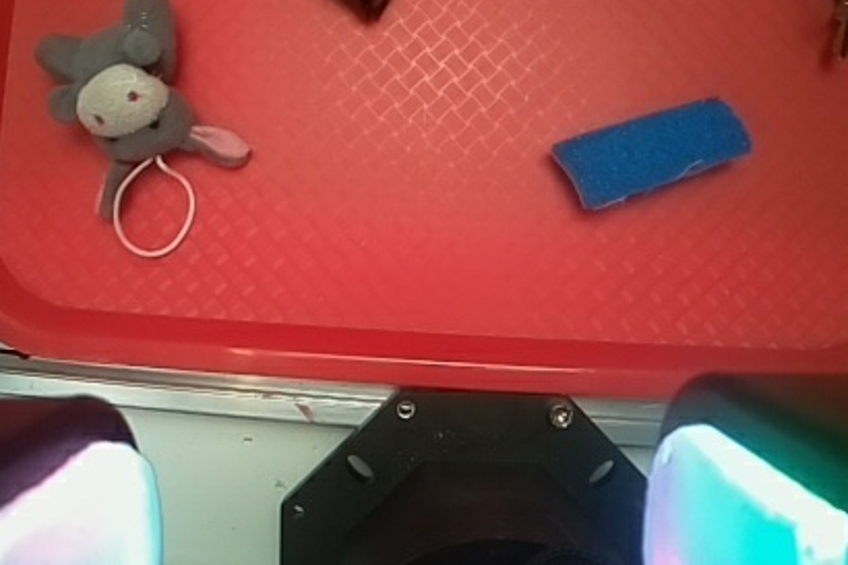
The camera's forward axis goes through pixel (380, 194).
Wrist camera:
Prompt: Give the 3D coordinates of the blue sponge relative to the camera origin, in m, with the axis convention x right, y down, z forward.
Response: 0.107, -0.016, 0.266

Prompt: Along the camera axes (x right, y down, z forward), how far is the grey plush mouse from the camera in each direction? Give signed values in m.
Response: -0.097, -0.039, 0.262

